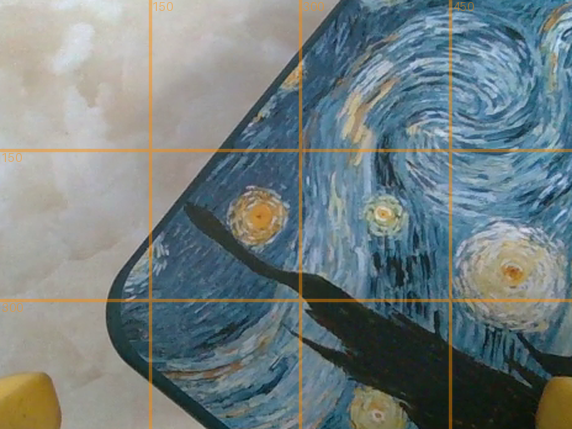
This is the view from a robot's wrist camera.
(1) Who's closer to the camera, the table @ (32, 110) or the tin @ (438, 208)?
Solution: the tin
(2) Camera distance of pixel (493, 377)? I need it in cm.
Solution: 9.4 cm
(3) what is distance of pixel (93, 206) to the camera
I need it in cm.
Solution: 18.8 cm
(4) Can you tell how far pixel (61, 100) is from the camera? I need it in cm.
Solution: 20.2 cm
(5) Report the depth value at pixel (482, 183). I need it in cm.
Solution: 10.5 cm
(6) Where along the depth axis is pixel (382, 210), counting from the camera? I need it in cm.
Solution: 10.4 cm
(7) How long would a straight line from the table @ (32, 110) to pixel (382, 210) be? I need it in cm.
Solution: 16.5 cm
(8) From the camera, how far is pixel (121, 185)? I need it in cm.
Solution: 19.0 cm
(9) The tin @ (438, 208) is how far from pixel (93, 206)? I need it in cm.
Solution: 13.7 cm
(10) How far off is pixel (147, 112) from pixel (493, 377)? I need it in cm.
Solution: 16.1 cm
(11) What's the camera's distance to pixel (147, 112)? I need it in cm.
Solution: 19.9 cm
